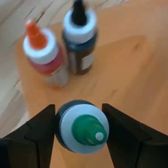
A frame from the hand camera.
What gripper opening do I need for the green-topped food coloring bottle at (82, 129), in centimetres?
3.1 centimetres

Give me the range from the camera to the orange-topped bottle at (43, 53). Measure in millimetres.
121 millimetres

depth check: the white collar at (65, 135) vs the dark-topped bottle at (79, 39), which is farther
The dark-topped bottle

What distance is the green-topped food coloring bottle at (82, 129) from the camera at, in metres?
0.077 metres

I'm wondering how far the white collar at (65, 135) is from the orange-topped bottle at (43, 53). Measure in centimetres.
6.7 centimetres

